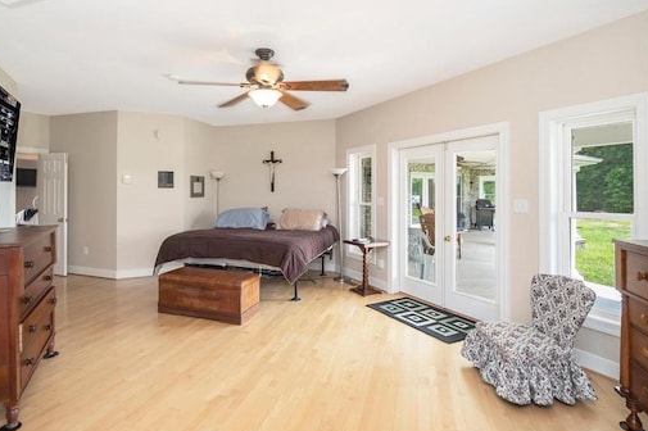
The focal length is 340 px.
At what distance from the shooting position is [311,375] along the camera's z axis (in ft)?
8.47

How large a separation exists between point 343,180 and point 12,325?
4.52 metres

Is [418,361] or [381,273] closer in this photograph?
[418,361]

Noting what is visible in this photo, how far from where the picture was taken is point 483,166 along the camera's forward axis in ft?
12.2

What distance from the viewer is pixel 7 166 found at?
2.45 meters

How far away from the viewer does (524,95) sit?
126 inches

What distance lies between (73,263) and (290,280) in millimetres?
3870

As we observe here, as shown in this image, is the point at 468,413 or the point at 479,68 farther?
the point at 479,68

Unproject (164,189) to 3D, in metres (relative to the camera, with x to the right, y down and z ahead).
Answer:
(-2.59, -0.43, 5.34)

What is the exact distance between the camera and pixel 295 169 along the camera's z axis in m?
5.98

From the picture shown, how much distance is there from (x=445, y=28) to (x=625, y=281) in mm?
2008

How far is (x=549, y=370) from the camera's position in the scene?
2.43m

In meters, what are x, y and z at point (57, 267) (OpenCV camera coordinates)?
(-4.29, 0.84, 5.14)

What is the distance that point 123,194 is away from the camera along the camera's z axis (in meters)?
5.01

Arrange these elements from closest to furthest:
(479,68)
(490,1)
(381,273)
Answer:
(490,1)
(479,68)
(381,273)

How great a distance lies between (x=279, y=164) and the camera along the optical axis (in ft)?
19.8

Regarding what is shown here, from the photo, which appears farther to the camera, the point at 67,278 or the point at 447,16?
the point at 67,278

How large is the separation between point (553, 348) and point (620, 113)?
178cm

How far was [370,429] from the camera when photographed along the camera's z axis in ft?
6.66

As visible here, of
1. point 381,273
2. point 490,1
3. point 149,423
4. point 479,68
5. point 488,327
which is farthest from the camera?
point 381,273

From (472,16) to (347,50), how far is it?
987 mm

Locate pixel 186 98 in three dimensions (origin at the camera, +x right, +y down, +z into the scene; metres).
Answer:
(-1.84, -1.56, 4.39)

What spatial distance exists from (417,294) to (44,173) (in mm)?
5910
